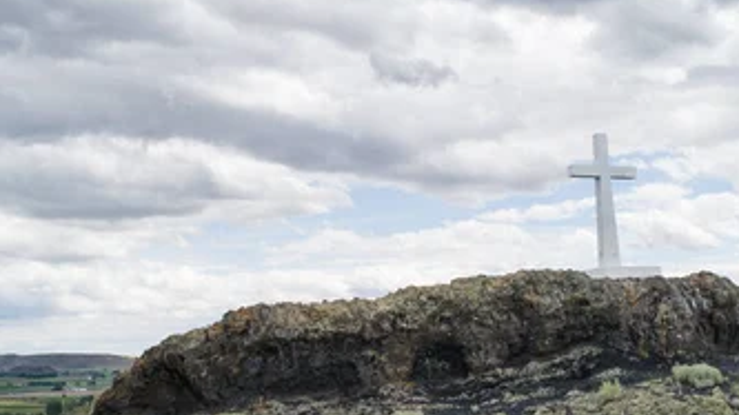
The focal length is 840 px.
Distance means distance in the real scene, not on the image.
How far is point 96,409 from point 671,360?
15504mm

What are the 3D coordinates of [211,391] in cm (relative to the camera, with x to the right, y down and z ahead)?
(-412, 484, 2166)

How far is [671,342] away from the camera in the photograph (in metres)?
22.6

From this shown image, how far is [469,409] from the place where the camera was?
19429 millimetres

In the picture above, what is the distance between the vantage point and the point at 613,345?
877 inches

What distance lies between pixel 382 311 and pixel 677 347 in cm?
806

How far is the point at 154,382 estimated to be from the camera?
73.5 ft

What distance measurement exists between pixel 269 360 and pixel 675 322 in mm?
11095

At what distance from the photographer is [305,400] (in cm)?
2121

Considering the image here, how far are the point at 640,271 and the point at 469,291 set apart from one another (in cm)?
803

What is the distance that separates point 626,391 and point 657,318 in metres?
5.13

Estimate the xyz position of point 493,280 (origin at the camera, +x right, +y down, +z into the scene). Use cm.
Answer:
(342, 204, 2301)

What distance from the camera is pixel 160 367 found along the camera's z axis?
73.3 feet

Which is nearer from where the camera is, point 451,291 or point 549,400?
point 549,400

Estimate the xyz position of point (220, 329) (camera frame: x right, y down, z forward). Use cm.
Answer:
(-396, 327, 2210)

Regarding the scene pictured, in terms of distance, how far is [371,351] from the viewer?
21.9m

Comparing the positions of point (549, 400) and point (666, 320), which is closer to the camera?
point (549, 400)

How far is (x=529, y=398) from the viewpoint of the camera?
1970 centimetres

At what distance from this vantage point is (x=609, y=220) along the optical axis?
96.1 ft

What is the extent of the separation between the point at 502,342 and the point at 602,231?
28.9 ft
